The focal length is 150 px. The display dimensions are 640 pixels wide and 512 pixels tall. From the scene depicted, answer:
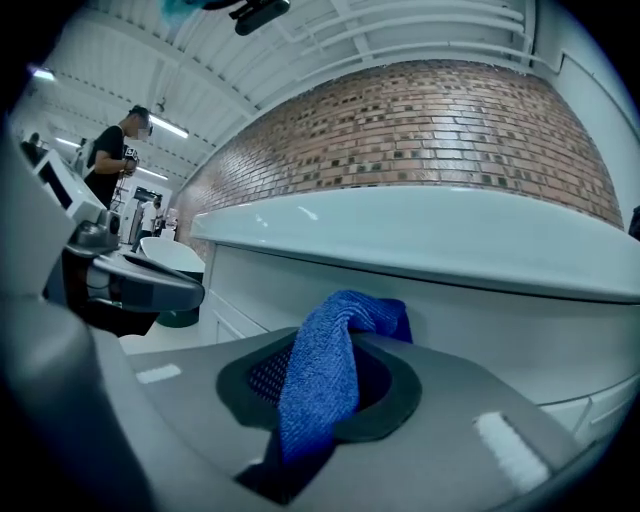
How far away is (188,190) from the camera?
2.981 meters

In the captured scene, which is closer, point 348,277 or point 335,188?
point 348,277

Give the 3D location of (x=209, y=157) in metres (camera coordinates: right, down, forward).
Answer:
(-2.438, -2.058, 2.468)

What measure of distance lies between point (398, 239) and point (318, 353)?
0.070 meters

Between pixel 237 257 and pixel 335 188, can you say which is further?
pixel 335 188

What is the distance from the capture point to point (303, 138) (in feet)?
3.021

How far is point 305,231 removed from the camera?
10.6 centimetres

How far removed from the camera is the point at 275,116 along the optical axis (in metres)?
1.252

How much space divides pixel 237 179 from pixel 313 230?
1677 mm

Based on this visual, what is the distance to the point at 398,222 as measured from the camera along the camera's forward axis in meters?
0.076

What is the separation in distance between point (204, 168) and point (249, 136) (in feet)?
6.294

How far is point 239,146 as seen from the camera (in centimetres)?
156.3

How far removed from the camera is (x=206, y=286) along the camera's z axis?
0.272 meters

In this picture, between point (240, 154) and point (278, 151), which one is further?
point (240, 154)

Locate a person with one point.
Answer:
(118, 150)

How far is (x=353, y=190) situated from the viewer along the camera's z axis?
0.093 meters

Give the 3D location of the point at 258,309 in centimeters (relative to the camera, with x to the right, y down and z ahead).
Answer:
(-8.3, 7.3, 17.9)

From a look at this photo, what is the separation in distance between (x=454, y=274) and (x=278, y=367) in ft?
0.328

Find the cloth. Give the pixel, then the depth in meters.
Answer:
(323, 370), 0.058 meters
